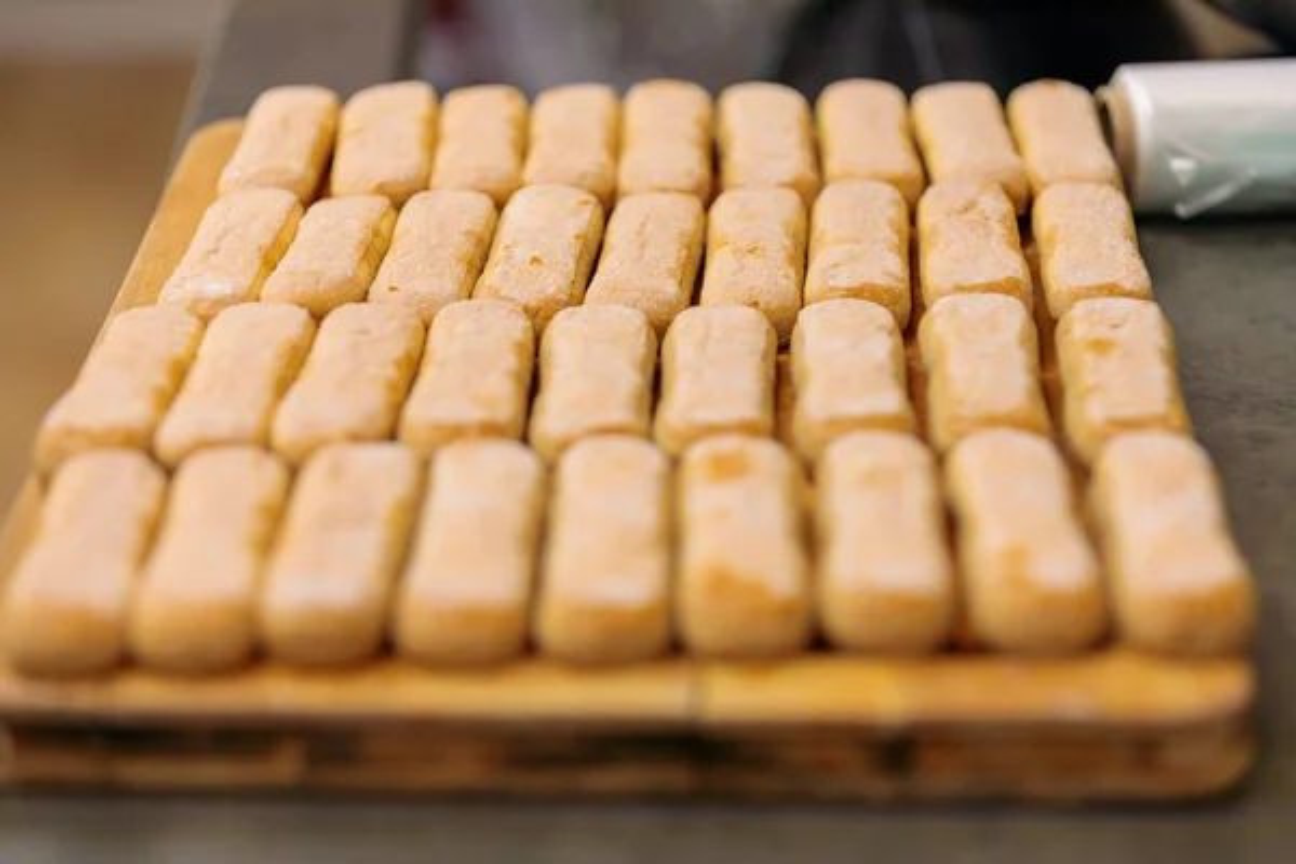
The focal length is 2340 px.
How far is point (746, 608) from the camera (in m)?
0.573
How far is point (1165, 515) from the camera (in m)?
0.585
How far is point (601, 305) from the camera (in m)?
0.690
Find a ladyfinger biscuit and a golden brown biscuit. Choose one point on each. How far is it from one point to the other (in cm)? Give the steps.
Ladyfinger biscuit: pixel (608, 554), depth ≈ 58.5 cm
Golden brown biscuit: pixel (474, 556), depth ≈ 58.5 cm
Offset in the image plane ≈ 3.3 cm
Depth offset = 58.5 − 58.5 = 0.0 cm
Total distance = √(offset in the image plane² + depth offset²) = √(3.3² + 0.0²) = 3.3 cm
